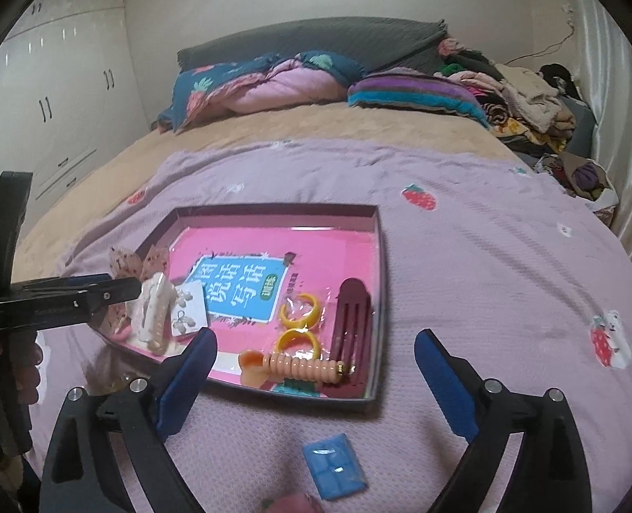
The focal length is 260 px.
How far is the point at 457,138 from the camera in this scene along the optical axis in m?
0.631

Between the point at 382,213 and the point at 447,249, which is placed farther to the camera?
the point at 382,213

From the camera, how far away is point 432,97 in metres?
0.843

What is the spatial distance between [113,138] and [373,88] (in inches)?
95.58

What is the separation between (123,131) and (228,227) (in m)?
2.670

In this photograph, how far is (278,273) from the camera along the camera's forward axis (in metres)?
0.278

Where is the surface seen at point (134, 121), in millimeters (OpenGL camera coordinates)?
(-1928, 1456, -1941)

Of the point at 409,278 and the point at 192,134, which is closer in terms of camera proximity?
the point at 409,278

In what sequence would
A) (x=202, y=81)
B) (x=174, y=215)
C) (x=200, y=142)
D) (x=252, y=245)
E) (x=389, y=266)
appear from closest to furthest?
(x=389, y=266)
(x=252, y=245)
(x=174, y=215)
(x=200, y=142)
(x=202, y=81)

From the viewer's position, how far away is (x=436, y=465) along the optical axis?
0.123 m

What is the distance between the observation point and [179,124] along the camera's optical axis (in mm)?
1076

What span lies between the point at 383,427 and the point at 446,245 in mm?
219

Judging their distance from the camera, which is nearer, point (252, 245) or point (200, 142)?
point (252, 245)

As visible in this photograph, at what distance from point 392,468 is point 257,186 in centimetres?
43.5

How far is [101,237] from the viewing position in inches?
13.75

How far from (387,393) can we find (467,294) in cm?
13.2

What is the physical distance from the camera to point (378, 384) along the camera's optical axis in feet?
0.594

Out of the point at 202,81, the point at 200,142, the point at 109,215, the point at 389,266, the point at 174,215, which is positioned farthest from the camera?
the point at 202,81

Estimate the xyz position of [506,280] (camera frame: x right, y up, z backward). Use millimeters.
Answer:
(217, -26, -232)

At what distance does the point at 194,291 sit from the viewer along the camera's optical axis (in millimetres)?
256

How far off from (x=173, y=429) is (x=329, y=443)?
11.2 centimetres

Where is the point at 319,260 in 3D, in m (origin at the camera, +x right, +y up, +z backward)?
(0.004, -0.004, -0.292)

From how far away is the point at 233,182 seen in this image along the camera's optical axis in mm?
453
